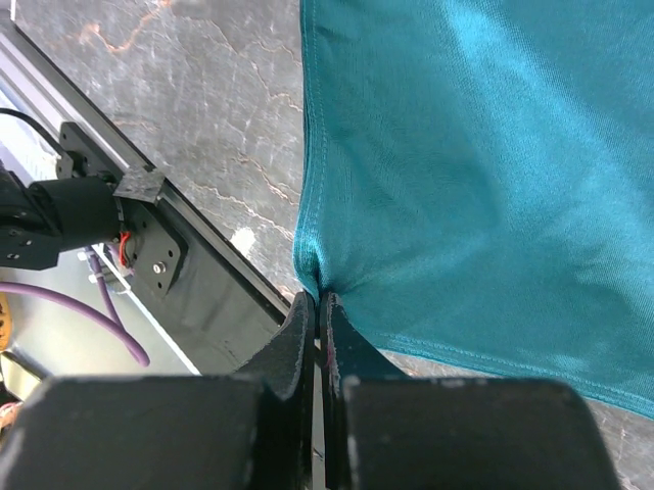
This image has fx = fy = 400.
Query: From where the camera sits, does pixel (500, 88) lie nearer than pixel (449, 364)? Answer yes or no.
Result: Yes
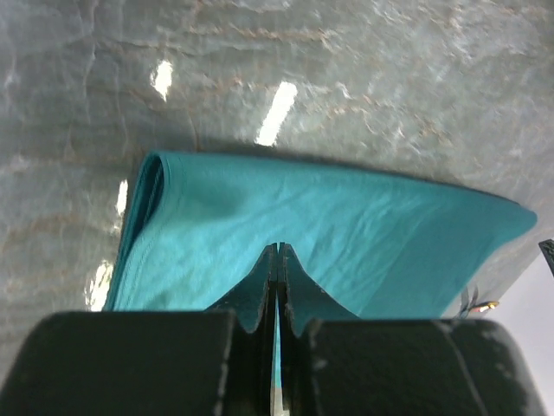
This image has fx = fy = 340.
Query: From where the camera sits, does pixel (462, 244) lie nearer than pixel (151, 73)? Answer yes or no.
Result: No
